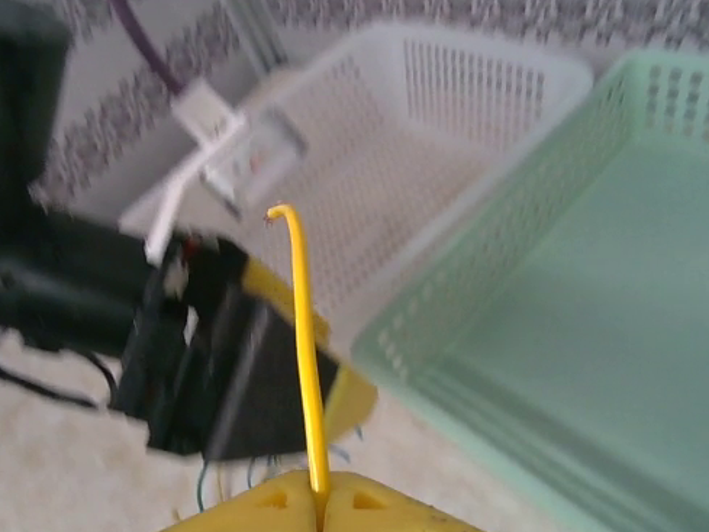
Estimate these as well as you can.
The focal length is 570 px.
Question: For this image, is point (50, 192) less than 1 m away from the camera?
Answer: Yep.

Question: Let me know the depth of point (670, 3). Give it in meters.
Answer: 0.494 m.

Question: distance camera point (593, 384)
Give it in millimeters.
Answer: 382 mm.

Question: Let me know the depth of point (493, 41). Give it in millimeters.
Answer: 484 mm.

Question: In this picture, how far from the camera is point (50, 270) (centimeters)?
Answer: 21.3 cm.

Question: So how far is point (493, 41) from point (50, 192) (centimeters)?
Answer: 54.1 cm.

